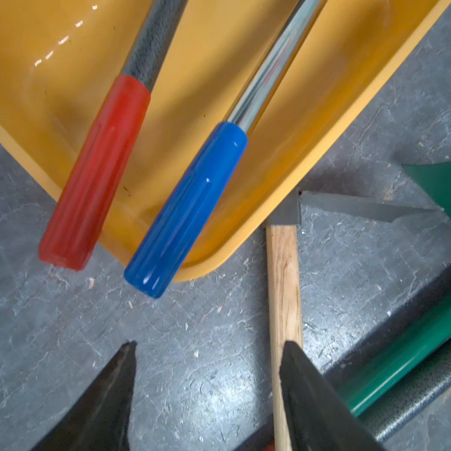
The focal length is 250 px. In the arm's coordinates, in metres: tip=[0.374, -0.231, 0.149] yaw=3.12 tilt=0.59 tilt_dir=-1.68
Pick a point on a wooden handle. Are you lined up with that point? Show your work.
Wooden handle: pixel (283, 256)
Where the gripper would land: (197, 297)
Error right in the picture ≈ 0.068 m
Error up in the picture ≈ 0.035 m
Picture right, in the arm's axes = (cos(yaw), sin(yaw)) = (cos(3.12), sin(3.12)) = (-1.000, 0.022)
Picture up, in the arm's axes = (-sin(yaw), cos(yaw)) = (-0.022, -1.000)
Move = error right × picture right + error up × picture up = 0.068 × (-1.000, 0.022) + 0.035 × (-0.022, -1.000) = (-0.069, -0.034) m
Goal = tip + move = (0.374, -0.231) + (-0.069, -0.034) = (0.305, -0.265) m
Distance to move = √((-0.069)² + (-0.034)²) = 0.077 m
Lined up (within 0.02 m)? 0.077 ≥ 0.02, so no
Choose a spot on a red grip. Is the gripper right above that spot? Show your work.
Red grip: pixel (74, 226)
Where the gripper would land: (197, 297)
Error right in the picture ≈ -0.067 m
Error up in the picture ≈ 0.053 m
Picture right, in the arm's axes = (cos(yaw), sin(yaw)) = (cos(3.12), sin(3.12)) = (-1.000, 0.022)
Picture up, in the arm's axes = (-sin(yaw), cos(yaw)) = (-0.022, -1.000)
Move = error right × picture right + error up × picture up = -0.067 × (-1.000, 0.022) + 0.053 × (-0.022, -1.000) = (0.066, -0.054) m
Goal = tip + move = (0.374, -0.231) + (0.066, -0.054) = (0.440, -0.285) m
Distance to move = √(0.066² + (-0.054)²) = 0.085 m
Lined up (within 0.02 m)? 0.085 ≥ 0.02, so no
